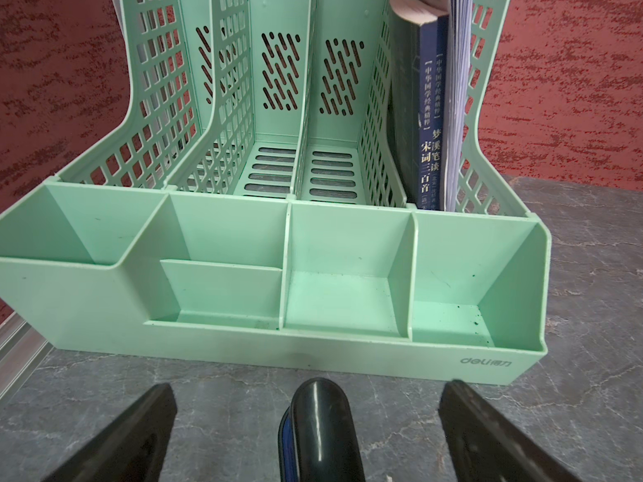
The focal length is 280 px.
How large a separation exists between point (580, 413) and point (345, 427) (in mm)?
183

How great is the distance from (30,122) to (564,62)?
587 mm

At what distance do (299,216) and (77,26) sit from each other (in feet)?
1.086

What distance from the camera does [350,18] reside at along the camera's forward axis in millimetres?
330

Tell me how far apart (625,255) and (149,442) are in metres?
0.449

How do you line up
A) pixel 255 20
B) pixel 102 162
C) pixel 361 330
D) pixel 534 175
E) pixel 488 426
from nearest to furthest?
pixel 488 426 < pixel 361 330 < pixel 102 162 < pixel 255 20 < pixel 534 175

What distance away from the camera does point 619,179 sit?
436 mm

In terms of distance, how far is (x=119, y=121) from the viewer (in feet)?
1.163

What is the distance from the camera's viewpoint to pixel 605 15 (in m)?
0.321

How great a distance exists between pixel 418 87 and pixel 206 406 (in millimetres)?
214

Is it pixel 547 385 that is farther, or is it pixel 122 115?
pixel 122 115

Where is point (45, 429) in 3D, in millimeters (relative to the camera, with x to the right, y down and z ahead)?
(-164, 105, 158)

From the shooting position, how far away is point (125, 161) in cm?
26.6

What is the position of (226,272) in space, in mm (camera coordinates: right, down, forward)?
(-62, 19, 177)

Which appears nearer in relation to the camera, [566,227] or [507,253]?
[507,253]

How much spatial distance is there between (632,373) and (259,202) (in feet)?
0.982

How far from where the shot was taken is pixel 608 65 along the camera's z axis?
1.142ft

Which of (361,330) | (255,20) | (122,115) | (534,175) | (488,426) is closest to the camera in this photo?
(488,426)

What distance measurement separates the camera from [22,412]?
0.162m

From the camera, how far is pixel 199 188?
236 mm

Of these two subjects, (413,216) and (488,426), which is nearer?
(488,426)

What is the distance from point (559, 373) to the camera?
0.216m

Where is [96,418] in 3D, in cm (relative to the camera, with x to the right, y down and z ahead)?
(-13.8, 10.2, 16.4)
